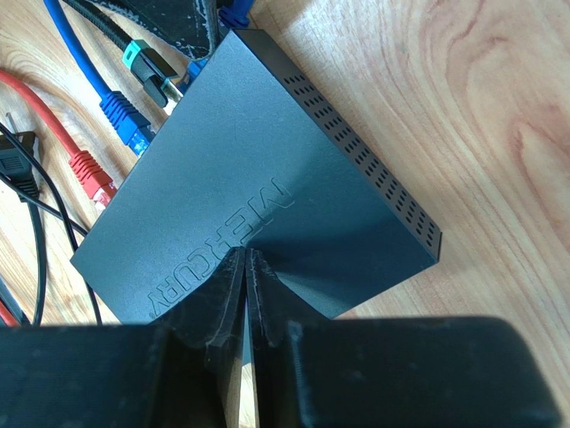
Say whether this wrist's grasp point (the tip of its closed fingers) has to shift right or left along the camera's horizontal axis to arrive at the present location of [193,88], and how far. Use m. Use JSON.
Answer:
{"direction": "left", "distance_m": 0.018}

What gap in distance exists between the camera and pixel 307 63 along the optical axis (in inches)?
5.55

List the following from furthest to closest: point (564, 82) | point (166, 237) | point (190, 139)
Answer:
point (166, 237) → point (190, 139) → point (564, 82)

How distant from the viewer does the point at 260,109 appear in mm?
126

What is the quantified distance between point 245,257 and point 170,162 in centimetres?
4.8

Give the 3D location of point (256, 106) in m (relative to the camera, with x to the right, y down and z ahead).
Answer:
(-0.010, -0.036, 0.126)

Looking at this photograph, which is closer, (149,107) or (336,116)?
(336,116)

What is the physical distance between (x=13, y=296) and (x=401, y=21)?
341 millimetres

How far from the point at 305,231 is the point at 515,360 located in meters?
0.105

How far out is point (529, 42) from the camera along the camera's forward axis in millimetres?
116

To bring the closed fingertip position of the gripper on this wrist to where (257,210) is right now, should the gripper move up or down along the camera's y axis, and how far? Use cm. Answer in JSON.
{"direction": "up", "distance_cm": 1.8}

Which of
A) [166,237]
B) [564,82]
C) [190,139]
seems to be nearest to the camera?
[564,82]

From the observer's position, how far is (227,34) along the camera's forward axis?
0.396 feet

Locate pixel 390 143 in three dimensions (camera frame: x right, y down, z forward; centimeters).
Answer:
(3.7, -2.5, 14.1)

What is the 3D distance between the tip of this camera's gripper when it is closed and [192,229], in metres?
0.027

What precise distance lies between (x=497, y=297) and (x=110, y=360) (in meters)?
0.149

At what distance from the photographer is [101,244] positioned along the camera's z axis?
0.594 ft

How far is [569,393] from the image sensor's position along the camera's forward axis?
0.492ft

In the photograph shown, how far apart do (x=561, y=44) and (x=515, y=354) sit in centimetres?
11.5

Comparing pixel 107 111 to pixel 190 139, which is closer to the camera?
pixel 190 139

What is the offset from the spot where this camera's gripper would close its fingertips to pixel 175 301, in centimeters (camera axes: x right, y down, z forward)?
(-3.8, 2.5, 2.8)

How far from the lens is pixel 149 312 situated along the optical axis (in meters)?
0.187

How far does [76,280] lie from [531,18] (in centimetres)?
27.4

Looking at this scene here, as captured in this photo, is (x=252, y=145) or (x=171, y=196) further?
(x=171, y=196)

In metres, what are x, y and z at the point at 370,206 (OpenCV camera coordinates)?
(0.027, -0.002, 0.126)

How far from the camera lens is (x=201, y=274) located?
0.538ft

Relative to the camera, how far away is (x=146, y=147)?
6.43 inches
